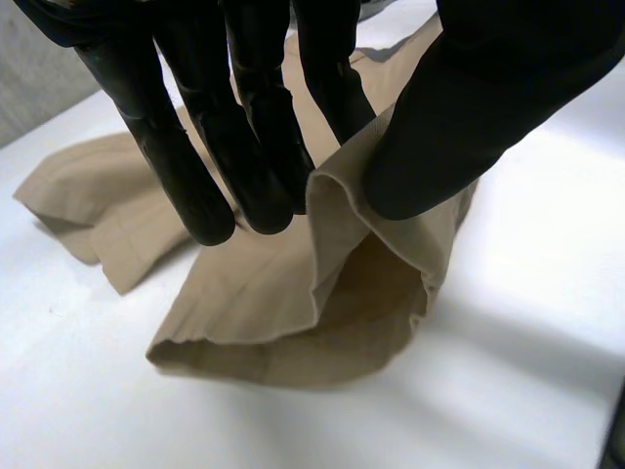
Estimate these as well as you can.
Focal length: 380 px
what depth is the surface at (205, 351) at Answer: 282 mm
Not the pixel distance, the real one: how far is the surface at (474, 296) from the surface at (476, 334)? Answer: 29 mm
Compute the norm of the vector from the surface at (205, 351) to the surface at (91, 133). Answer: 497 mm
Please tell me the depth of the surface at (476, 334) as seen from the camera. Answer: 252 mm
